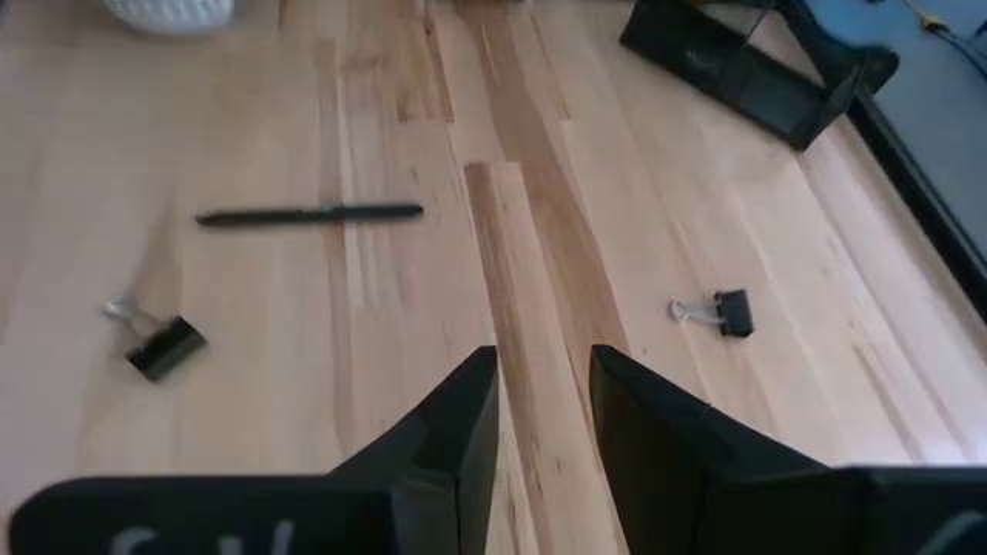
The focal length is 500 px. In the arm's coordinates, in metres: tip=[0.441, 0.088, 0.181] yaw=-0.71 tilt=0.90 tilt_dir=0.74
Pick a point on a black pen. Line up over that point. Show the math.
Black pen: at (372, 213)
Going straight down, the gripper lands at: (469, 486)
Gap right in the picture ≈ -0.073 m
Gap up in the picture ≈ 0.166 m
Picture right, in the arm's axes = (cos(yaw), sin(yaw)) = (cos(-0.71), sin(-0.71)) = (0.758, -0.652)
Picture up, in the arm's axes = (-sin(yaw), cos(yaw)) = (0.652, 0.758)
Move = gap right × picture right + gap up × picture up = -0.073 × (0.758, -0.652) + 0.166 × (0.652, 0.758) = (0.053, 0.173) m
New position = tip + move = (0.441, 0.088) + (0.053, 0.173) = (0.494, 0.261) m
Length of the move = √(0.053² + 0.173²) = 0.181 m
Already lined up (within 0.02 m)? 0.181 ≥ 0.02, so no
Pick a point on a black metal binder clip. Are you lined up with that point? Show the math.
Black metal binder clip: at (159, 352)
Going straight down, the gripper lands at: (469, 486)
Gap right in the picture ≈ -0.167 m
Gap up in the picture ≈ 0.058 m
Picture right, in the arm's axes = (cos(yaw), sin(yaw)) = (cos(-0.71), sin(-0.71)) = (0.758, -0.652)
Picture up, in the arm's axes = (-sin(yaw), cos(yaw)) = (0.652, 0.758)
Move = gap right × picture right + gap up × picture up = -0.167 × (0.758, -0.652) + 0.058 × (0.652, 0.758) = (-0.089, 0.153) m
New position = tip + move = (0.441, 0.088) + (-0.089, 0.153) = (0.352, 0.241) m
Length of the move = √((-0.089)² + 0.153²) = 0.177 m
Lined up (within 0.02 m)? 0.177 ≥ 0.02, so no
